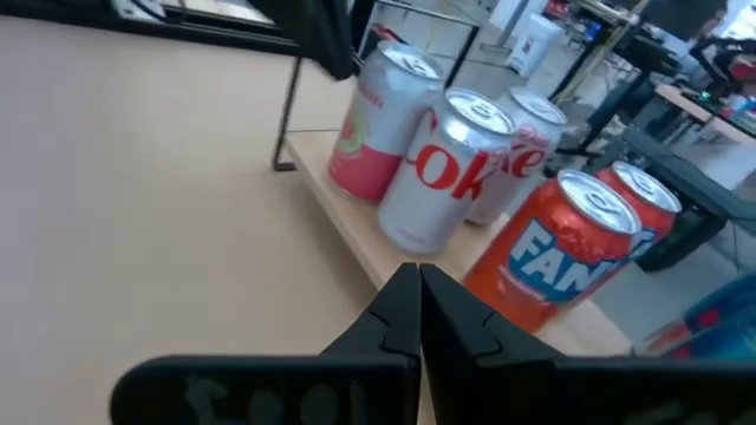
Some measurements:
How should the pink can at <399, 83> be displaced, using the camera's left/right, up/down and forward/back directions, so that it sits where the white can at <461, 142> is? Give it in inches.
1.5 inches right, then 1.9 inches down, then 1.2 inches back
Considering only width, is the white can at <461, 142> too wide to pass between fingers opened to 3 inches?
No
